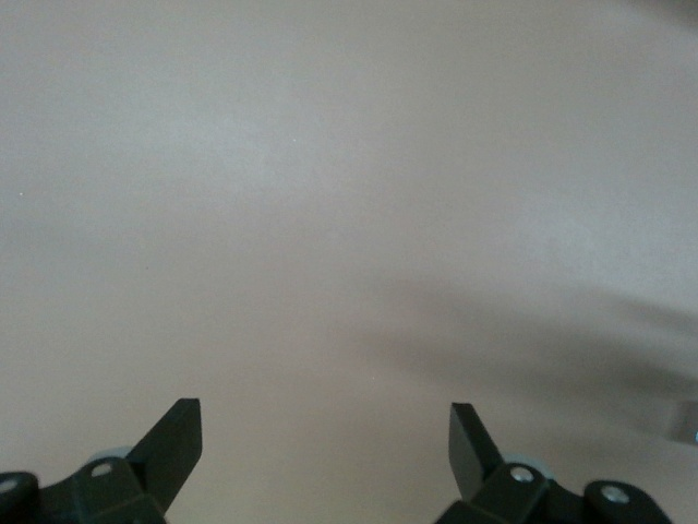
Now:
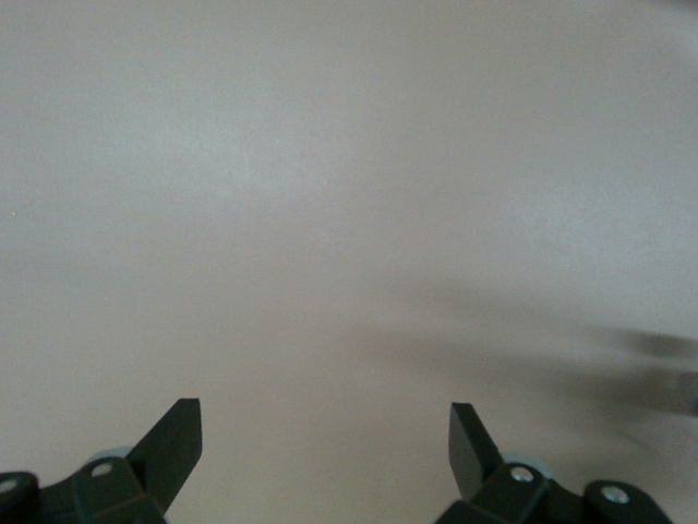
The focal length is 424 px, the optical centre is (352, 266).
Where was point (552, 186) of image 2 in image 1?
[567, 205]
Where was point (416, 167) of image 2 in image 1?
[432, 177]
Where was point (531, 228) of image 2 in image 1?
[542, 247]
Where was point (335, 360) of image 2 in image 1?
[336, 365]
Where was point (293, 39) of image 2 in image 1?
[318, 38]
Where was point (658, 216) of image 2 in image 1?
[669, 244]
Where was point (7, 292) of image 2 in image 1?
[8, 272]
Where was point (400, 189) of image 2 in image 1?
[415, 198]
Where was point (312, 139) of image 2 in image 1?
[329, 140]
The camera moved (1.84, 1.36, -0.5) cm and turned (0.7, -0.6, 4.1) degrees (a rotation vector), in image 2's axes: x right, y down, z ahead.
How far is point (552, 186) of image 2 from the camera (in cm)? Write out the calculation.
Match in image 1: (567, 205)
Lens distortion: small
With the camera's turn undone = (567, 205) rotated by (-0.7, 0.6, -4.1) degrees = (567, 195)
Parallax in x = 567 - 552 = 15 px
Pixels from centre = 567 - 352 = 215 px
Depth = (focal length * move right - pixels from centre * move ahead) / parallax = (424 * 1.84 - 215 * (-0.5)) / 15 = (780.16 - (-107.5)) / 15 = 887.66 / 15 = 59.2 cm
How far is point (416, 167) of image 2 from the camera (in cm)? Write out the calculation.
Match in image 1: (432, 177)
Lens distortion: small
With the camera's turn undone = (432, 177) rotated by (-0.7, 0.6, -4.1) degrees = (430, 177)
Parallax in x = 430 - 416 = 14 px
Pixels from centre = 430 - 352 = 78 px
Depth = (focal length * move right - pixels from centre * move ahead) / parallax = (424 * 1.84 - 78 * (-0.5)) / 14 = (780.16 - (-39)) / 14 = 819.16 / 14 = 58.5 cm
